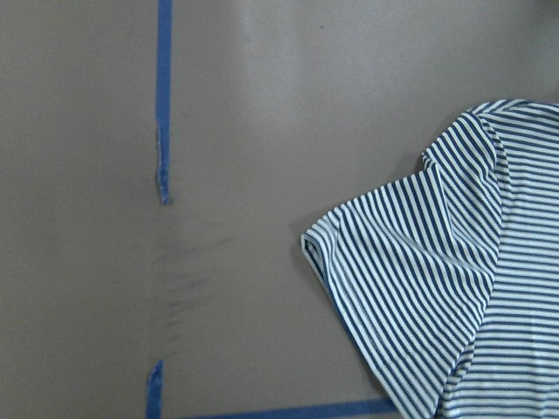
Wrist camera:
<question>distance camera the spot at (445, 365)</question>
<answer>30.2 cm.</answer>
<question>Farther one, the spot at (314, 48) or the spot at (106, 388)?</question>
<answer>The spot at (314, 48).</answer>
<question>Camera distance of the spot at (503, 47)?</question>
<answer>35.6 cm.</answer>
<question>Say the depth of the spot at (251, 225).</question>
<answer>29.2 cm.</answer>
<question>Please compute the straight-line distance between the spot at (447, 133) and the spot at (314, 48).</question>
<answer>12.6 cm.</answer>
